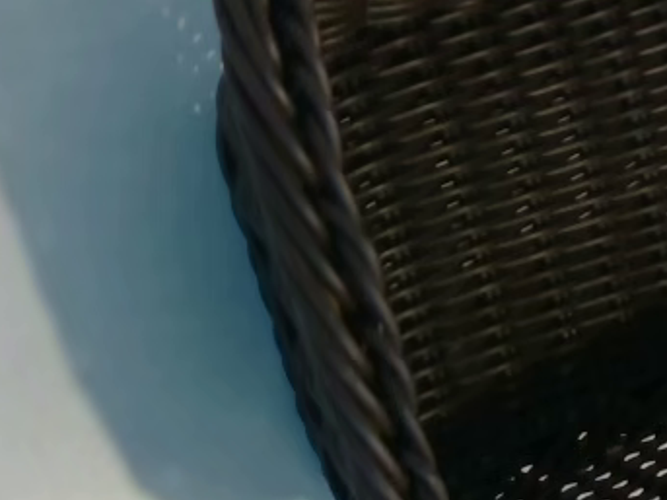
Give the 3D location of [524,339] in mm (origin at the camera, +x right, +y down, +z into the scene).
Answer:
(54, 26, 284)

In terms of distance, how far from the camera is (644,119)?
292 millimetres

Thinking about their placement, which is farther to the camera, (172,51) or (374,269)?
(172,51)

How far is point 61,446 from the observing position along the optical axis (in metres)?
0.244

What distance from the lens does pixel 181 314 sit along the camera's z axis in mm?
255

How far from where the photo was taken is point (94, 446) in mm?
248

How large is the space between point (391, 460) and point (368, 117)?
10.3 centimetres

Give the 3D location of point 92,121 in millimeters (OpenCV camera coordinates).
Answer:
(-55, -29, 239)

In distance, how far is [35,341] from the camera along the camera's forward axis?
0.238m

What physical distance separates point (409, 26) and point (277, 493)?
0.129 metres

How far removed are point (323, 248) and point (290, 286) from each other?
0.011 meters

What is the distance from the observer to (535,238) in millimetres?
282

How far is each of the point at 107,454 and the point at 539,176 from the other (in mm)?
137

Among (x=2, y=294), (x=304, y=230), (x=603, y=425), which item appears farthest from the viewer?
(x=603, y=425)

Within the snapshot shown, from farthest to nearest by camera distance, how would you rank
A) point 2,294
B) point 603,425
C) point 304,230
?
point 603,425 > point 2,294 > point 304,230

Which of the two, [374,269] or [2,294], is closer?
[374,269]

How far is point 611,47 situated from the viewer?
0.284 m

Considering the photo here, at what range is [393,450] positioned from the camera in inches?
7.29

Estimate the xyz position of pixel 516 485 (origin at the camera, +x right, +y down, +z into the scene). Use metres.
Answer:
(0.052, 0.067, 0.280)

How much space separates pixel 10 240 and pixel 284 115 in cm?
9.0

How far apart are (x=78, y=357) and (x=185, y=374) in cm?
2.7

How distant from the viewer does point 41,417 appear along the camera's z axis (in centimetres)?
24.1

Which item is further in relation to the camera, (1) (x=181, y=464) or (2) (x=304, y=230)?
(1) (x=181, y=464)
